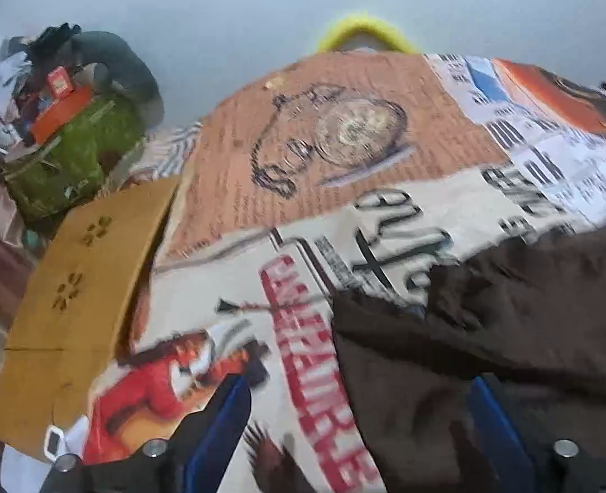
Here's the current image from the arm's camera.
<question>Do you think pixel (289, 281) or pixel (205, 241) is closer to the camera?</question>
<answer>pixel (289, 281)</answer>
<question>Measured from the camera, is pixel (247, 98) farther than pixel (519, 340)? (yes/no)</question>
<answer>yes</answer>
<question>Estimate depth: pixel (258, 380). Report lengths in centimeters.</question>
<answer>20.7 centimeters</answer>
